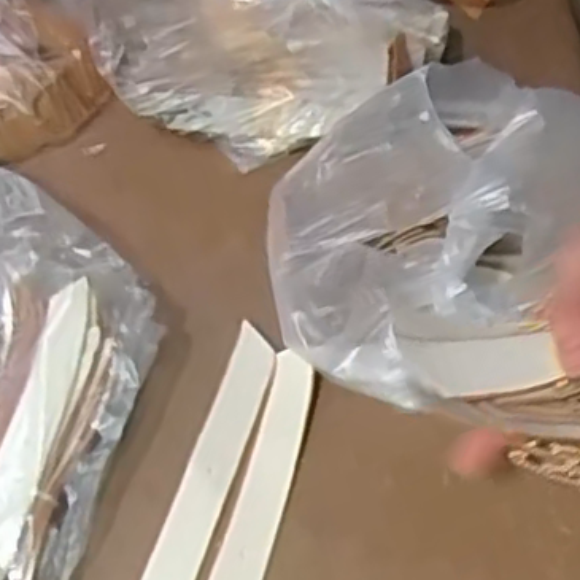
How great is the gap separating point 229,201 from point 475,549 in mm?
306

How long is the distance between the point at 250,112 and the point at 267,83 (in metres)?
0.03

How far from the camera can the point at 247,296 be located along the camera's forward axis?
64.5cm

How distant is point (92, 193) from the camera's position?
27.31 inches

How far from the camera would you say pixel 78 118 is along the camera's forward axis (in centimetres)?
73.2

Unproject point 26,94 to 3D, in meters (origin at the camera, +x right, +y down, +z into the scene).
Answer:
(-0.197, -0.148, 0.708)

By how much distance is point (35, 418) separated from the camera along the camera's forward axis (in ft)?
1.82

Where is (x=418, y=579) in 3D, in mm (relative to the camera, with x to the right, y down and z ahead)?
(74, 165, 542)

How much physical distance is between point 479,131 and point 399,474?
241mm

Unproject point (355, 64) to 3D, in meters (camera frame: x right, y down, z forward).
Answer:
(0.051, -0.175, 0.717)

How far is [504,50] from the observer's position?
773 mm

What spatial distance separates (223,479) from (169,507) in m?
0.04

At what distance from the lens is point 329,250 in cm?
57.1

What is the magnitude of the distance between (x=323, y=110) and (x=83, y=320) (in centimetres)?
24.9

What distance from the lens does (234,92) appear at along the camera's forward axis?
704 mm

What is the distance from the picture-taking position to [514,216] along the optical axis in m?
0.54

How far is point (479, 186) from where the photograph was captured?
542 mm
